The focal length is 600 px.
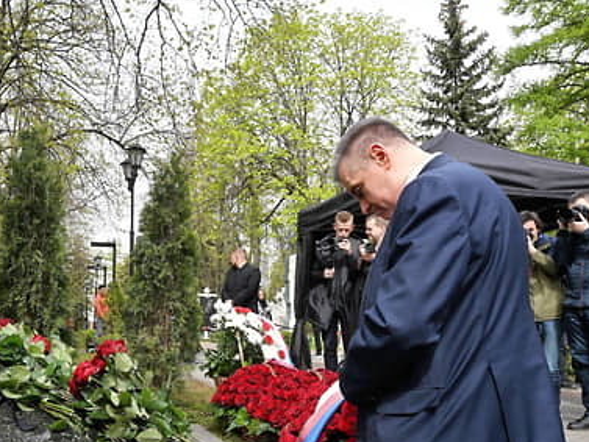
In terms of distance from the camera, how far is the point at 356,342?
2.05 meters

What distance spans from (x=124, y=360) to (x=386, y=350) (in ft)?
6.00

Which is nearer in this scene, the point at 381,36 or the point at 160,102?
the point at 160,102

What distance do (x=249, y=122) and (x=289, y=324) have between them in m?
11.1

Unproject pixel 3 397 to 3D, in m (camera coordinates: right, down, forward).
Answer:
(-1.54, 0.93, 2.93)

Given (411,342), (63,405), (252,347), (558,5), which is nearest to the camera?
(411,342)

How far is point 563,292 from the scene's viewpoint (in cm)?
700

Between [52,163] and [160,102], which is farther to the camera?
[160,102]

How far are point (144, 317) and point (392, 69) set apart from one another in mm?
18889

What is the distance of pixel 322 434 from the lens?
343 cm

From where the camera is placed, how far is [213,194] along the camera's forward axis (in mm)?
24384

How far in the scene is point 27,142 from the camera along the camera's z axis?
7030mm

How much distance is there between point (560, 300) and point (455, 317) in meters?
5.73

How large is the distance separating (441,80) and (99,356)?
29327mm

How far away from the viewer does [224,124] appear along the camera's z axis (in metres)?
22.0

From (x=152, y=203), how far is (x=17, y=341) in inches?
170

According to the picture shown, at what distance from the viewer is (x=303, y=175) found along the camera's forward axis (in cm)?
2261

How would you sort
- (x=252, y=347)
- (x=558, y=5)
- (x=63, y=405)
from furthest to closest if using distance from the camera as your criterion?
1. (x=558, y=5)
2. (x=252, y=347)
3. (x=63, y=405)

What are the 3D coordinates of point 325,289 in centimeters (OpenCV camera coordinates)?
(37, 92, 801)

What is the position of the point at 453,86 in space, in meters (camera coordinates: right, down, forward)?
(7.24, -6.18, 30.44)

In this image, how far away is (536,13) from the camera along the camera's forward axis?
23472 mm

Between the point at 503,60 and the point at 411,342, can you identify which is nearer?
the point at 411,342

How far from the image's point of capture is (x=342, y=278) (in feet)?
24.9
